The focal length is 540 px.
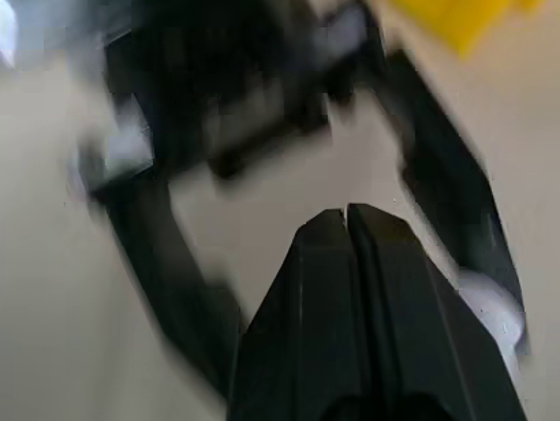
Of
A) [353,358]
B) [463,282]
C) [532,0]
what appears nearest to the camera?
[353,358]

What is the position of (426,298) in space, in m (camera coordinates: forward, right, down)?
(0.067, 0.018, 0.011)

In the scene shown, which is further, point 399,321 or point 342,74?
point 342,74

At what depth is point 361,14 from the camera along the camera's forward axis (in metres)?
0.130

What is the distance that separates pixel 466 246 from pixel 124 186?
0.258ft

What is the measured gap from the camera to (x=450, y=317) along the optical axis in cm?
6.6

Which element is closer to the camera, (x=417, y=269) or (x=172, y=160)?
(x=417, y=269)

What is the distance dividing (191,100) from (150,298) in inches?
1.85

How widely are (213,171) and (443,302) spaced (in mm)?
84

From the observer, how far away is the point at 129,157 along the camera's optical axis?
0.126m

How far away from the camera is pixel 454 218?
0.123 meters

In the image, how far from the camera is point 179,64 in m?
0.121

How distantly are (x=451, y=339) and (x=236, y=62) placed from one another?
0.273 ft

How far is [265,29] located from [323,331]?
0.269 feet

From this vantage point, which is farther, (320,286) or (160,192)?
(160,192)

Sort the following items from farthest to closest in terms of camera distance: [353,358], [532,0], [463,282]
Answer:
[532,0] → [463,282] → [353,358]

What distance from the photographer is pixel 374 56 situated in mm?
131

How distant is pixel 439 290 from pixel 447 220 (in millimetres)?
60

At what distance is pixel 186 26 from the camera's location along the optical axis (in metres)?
0.119

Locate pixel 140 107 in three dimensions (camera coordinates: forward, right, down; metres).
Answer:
(0.123, -0.031, -0.023)

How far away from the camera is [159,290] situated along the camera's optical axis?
12.7 centimetres

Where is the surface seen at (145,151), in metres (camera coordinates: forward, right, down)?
(0.125, -0.031, -0.014)

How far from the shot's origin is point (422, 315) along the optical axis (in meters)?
0.065
